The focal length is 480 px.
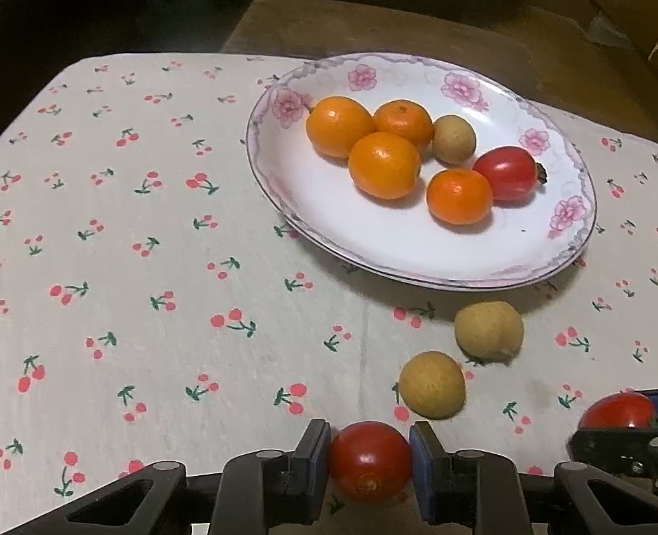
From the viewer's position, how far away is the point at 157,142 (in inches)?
10.46

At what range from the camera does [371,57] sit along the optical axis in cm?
28.4

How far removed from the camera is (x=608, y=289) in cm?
23.4

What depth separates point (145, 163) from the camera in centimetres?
25.4

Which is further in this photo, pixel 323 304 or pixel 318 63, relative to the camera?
pixel 318 63

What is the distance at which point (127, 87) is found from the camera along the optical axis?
299 millimetres

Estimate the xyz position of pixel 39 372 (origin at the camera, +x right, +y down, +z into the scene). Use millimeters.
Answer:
(-126, 41, 173)

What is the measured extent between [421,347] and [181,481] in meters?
0.134

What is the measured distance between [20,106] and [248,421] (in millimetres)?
355

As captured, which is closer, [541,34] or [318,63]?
[318,63]

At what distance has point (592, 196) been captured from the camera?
0.223 m

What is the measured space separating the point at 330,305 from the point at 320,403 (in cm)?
4.7

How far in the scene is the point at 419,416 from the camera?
0.182m

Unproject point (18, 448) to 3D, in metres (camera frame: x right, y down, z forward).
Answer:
(-0.129, 0.068, 0.153)

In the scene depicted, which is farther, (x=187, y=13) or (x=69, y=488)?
(x=187, y=13)

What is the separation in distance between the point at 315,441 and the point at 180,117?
0.230 m

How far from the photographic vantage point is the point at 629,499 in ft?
0.226

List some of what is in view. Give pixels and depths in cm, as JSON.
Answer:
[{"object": "small red tomato", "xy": [370, 461], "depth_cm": 13.2}, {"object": "cherry-print tablecloth", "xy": [57, 251], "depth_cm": 21.1}]
